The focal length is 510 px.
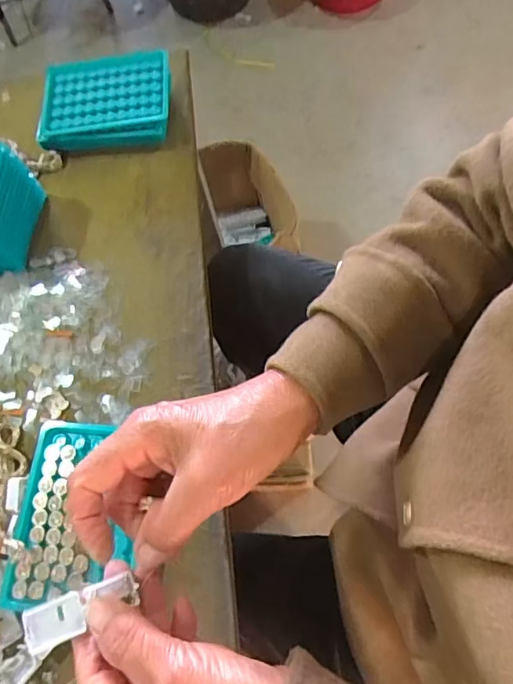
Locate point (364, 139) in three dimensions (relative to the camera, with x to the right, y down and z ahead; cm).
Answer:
(30.3, -56.9, 143.0)

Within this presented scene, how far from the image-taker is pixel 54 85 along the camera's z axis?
52.1cm

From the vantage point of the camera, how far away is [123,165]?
0.506 meters

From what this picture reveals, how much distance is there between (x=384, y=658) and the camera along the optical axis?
429mm

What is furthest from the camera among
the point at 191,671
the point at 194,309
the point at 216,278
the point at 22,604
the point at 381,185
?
the point at 381,185

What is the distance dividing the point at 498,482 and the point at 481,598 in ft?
0.167

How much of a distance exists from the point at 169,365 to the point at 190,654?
0.754 ft

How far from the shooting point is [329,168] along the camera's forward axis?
1442mm

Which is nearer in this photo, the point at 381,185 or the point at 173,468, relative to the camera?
the point at 173,468

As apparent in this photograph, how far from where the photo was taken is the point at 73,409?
414 mm

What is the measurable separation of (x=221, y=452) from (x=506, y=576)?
133 millimetres

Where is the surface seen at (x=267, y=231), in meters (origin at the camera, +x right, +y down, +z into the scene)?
(0.024, -0.254, 1.167)

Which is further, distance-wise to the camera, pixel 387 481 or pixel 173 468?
pixel 387 481

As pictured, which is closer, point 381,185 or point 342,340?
point 342,340

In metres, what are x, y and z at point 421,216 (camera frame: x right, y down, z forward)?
(0.101, -0.077, 0.312)

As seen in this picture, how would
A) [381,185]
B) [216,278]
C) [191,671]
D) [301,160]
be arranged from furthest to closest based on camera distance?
[301,160]
[381,185]
[216,278]
[191,671]

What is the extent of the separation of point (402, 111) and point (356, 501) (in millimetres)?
1296

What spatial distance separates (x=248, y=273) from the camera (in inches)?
20.25

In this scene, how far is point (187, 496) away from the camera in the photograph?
0.243m

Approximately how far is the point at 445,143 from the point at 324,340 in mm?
1224

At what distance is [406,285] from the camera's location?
288mm

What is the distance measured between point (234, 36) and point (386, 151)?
0.656m

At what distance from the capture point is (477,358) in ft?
0.879
